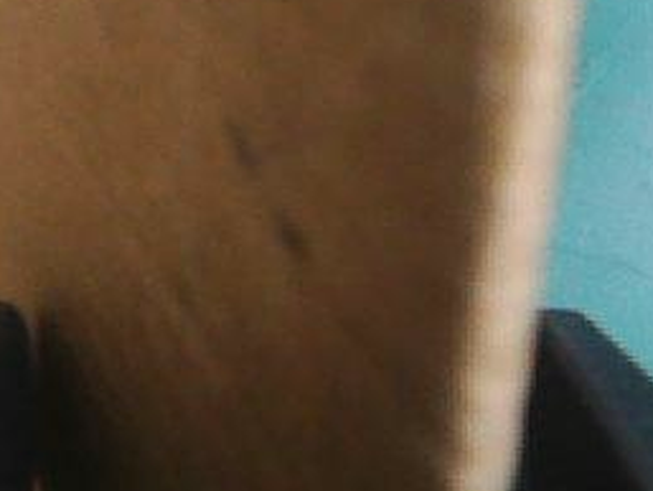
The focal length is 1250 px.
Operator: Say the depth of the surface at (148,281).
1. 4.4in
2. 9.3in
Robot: 1
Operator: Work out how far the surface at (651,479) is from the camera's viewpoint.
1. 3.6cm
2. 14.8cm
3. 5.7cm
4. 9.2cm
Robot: 4
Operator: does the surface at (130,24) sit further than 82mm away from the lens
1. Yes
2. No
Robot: 1
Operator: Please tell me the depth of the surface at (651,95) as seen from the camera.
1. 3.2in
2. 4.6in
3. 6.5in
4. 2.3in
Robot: 3
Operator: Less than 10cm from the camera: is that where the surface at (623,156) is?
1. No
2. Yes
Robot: 1
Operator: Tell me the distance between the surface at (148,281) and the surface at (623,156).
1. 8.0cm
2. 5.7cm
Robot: 1
